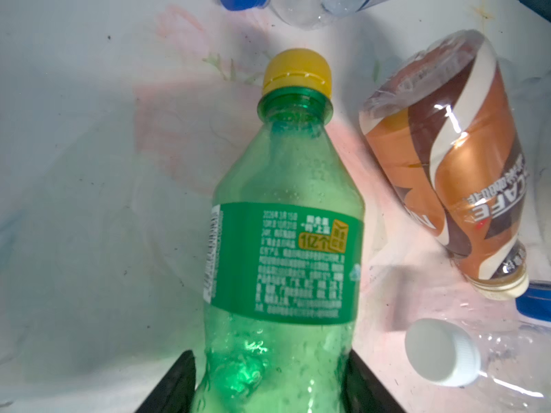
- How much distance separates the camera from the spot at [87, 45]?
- The spot at [87, 45] sits about 10.6 centimetres away.
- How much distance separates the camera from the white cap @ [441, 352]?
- The white cap @ [441, 352] sits about 12.5 centimetres away.
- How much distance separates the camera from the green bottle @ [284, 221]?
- The green bottle @ [284, 221] sits about 7.0 centimetres away.
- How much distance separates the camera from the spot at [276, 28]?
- The spot at [276, 28] sits about 14.5 centimetres away.
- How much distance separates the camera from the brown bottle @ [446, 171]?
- The brown bottle @ [446, 171] sits about 11.4 centimetres away.
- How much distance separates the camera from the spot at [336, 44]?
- The spot at [336, 44] sits about 16.2 centimetres away.
